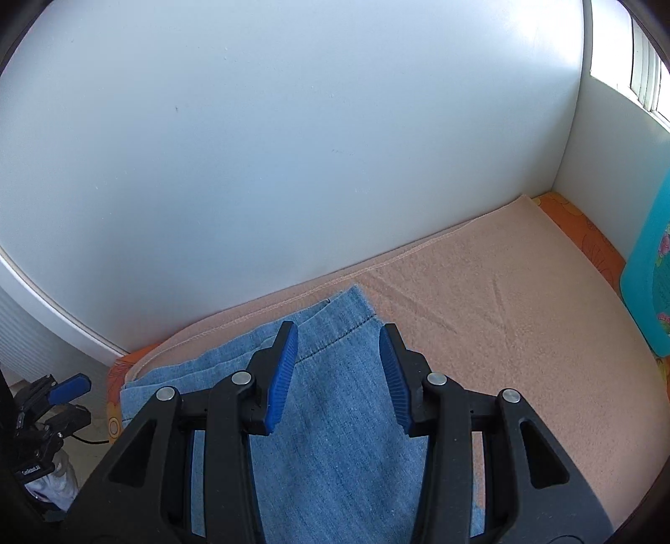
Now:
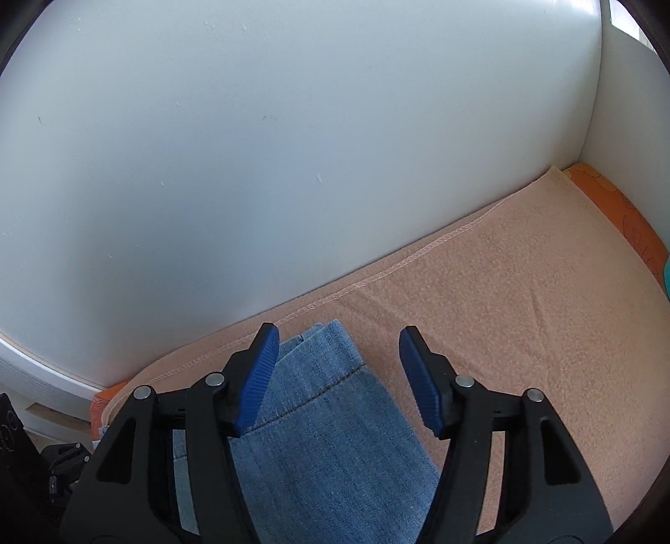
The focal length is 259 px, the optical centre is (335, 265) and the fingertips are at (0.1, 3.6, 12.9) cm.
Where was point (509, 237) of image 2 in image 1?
[479, 244]
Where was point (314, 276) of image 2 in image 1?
[331, 261]
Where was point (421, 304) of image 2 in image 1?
[412, 283]
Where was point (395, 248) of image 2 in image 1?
[394, 247]
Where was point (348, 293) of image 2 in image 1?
[361, 273]
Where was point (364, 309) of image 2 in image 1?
[373, 285]
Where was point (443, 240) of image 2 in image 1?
[430, 244]
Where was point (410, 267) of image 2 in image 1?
[406, 259]
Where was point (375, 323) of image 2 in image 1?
[381, 294]
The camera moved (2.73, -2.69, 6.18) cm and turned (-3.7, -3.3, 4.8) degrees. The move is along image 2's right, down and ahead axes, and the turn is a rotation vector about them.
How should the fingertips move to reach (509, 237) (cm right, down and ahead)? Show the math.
Match in image 1: (479, 244)
Lens distortion: large, but it has little effect on this depth
With the camera's turn undone = (479, 244) rotated by (3.7, 3.3, -4.8) degrees = (498, 213)
Parallax in y = 213 - 237 = -24 px
Pixels from centre = 213 - 265 = -52 px
Depth = (focal length * move down - pixels from centre * move ahead) / parallax = (259 * (-2.69) - (-52) * 6.18) / (-24) = (-696.71 - (-321.36)) / (-24) = -375.35 / (-24) = 15.6 cm
Right of the camera ~ 12.6 cm
Down from the camera ~ -2.1 cm
Offset = (right, down, depth) - fingertips = (12.6, -2.1, 15.6) - (0.1, 3.6, 12.9) = (12.5, -5.7, 2.7) cm
Between the fingers? no
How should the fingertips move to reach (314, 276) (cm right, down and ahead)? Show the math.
Match in image 1: (331, 261)
Lens distortion: small
With the camera's turn undone = (331, 261) rotated by (3.7, 3.3, -4.8) degrees = (345, 244)
Parallax in y = 244 - 276 = -32 px
Pixels from centre = 244 - 265 = -21 px
Depth = (focal length * move down - pixels from centre * move ahead) / parallax = (259 * (-2.69) - (-21) * 6.18) / (-32) = (-696.71 - (-129.78)) / (-32) = -566.93 / (-32) = 17.7 cm
Right of the camera = (x - centre x) * depth / focal length = (314 - 335) * 17.7 / 259 = -1.4 cm
Down from the camera = (y - centre y) * depth / focal length = (276 - 265) * 17.7 / 259 = 0.8 cm
Offset = (right, down, depth) - fingertips = (-1.4, 0.8, 17.7) - (0.1, 3.6, 12.9) = (-1.5, -2.8, 4.8) cm
Between the fingers? no
